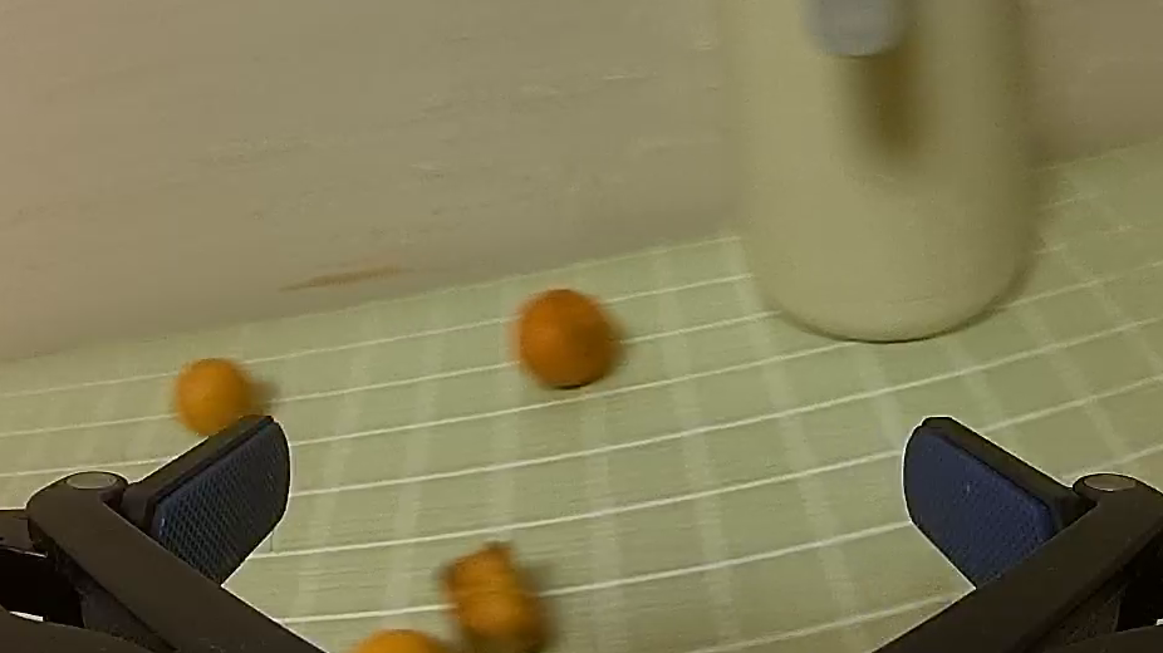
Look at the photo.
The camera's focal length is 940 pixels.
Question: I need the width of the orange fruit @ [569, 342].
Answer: 4cm

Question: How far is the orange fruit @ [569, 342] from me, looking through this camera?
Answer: 39cm

